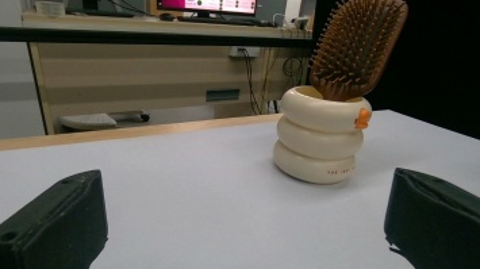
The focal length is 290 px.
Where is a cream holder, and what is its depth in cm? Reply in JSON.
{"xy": [322, 125], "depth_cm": 31.3}
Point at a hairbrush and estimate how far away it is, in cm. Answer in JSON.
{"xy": [365, 22], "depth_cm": 33.1}
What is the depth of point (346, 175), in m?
0.346
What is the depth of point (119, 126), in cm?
203.6
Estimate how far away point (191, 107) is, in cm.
163.7
